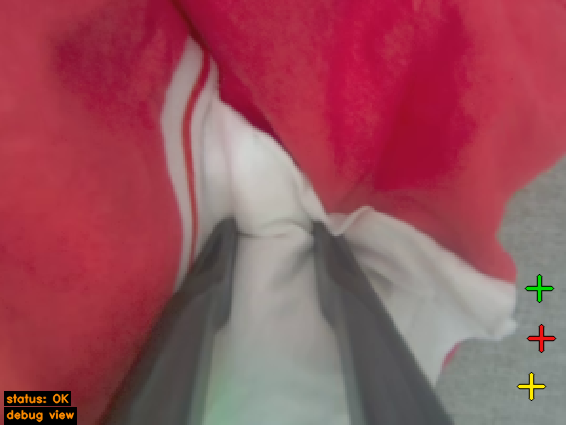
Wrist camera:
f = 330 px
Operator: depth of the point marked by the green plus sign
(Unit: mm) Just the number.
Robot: 81
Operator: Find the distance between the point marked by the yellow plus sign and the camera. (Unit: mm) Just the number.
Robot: 88
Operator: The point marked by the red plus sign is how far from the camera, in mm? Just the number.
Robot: 84
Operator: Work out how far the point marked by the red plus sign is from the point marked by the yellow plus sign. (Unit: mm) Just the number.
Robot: 16
